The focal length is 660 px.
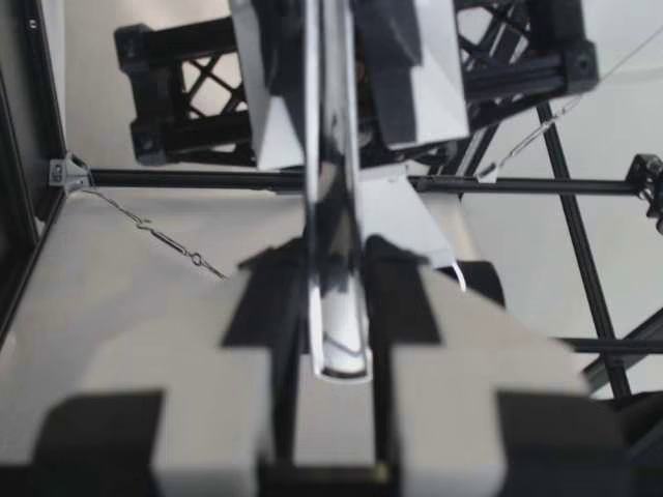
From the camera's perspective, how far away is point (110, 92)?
97.9 centimetres

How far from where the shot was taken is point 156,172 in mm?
965

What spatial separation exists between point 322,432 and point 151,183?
0.456m

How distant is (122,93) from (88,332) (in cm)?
39.7

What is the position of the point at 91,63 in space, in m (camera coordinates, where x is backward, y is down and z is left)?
(-0.965, -0.284, 0.346)

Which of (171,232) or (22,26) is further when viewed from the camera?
(171,232)

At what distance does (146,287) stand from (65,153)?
24.3 centimetres

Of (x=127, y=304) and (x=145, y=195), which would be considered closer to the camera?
(x=127, y=304)

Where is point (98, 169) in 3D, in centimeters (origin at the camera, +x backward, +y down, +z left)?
(-94.8, -12.7, 32.9)

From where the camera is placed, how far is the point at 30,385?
70.5cm

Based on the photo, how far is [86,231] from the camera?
0.883m

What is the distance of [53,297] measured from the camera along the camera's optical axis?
2.607 ft

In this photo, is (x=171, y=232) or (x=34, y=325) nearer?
(x=34, y=325)

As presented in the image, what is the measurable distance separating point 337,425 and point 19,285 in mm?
394

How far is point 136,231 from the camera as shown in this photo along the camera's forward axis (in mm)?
903

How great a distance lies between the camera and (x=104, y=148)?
0.993 m

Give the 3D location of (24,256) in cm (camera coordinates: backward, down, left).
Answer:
(-78.0, -0.2, 35.9)

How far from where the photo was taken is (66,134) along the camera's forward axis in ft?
3.177

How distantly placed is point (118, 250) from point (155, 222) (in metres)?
0.075

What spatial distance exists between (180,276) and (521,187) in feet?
1.735

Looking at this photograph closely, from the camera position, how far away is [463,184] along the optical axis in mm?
1024
